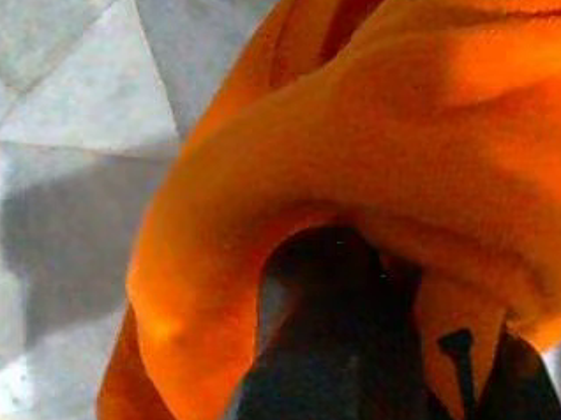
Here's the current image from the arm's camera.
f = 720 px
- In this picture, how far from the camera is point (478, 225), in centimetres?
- Around 6.8 centimetres
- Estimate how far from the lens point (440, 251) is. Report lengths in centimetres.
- Around 6.9 centimetres
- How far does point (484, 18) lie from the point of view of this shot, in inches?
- Around 2.9 inches
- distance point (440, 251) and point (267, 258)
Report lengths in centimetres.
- Around 2.1 centimetres
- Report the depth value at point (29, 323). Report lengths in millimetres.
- Around 609 millimetres
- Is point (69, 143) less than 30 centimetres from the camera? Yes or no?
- No
